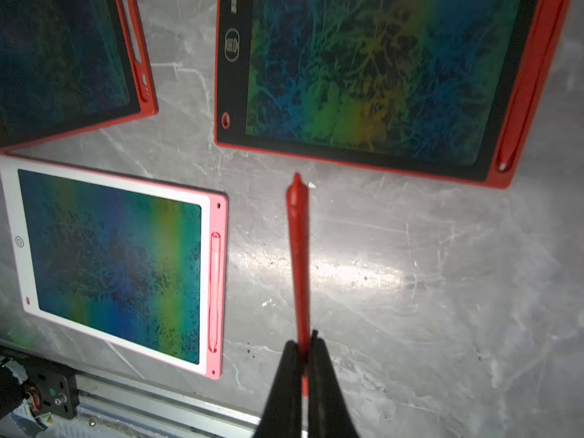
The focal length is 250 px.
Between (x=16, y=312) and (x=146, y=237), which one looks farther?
(x=16, y=312)

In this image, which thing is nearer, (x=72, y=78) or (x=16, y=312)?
(x=72, y=78)

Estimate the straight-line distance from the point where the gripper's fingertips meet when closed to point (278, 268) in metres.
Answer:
0.129

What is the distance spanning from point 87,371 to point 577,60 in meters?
0.549

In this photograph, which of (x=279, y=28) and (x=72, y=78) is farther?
(x=72, y=78)

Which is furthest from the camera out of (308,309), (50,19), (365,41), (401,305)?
(50,19)

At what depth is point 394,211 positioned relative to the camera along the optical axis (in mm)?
190

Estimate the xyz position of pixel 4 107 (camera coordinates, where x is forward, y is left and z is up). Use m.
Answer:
(0.261, 0.312, 0.113)

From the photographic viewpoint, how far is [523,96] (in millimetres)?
154

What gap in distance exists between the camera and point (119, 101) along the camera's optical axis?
0.739 feet

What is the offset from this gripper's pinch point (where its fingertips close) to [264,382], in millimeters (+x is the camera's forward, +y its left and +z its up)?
(159, 28, -107)

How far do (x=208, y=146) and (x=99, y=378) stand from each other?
0.330m

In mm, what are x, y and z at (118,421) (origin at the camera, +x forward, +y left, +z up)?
(324, 229, -248)

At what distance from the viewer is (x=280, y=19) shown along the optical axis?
178 millimetres

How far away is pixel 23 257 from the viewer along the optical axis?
0.305m

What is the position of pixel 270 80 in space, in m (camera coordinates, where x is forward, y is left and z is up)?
(0.189, 0.016, 0.100)

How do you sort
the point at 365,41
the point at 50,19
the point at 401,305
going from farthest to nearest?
1. the point at 50,19
2. the point at 401,305
3. the point at 365,41

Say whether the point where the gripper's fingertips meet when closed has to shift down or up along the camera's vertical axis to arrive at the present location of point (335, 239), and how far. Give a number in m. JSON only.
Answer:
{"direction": "up", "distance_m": 0.034}

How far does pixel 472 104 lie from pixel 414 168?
1.97 inches

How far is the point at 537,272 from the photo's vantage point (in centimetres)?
17.5

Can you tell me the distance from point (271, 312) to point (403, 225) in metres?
0.139

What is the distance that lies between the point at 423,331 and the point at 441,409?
0.070 m

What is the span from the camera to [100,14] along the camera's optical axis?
0.212 m

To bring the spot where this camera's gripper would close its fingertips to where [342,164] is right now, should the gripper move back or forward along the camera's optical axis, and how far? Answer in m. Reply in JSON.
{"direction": "forward", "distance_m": 0.093}

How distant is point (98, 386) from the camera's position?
12.72 inches

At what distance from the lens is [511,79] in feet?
0.504

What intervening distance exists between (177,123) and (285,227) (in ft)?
0.426
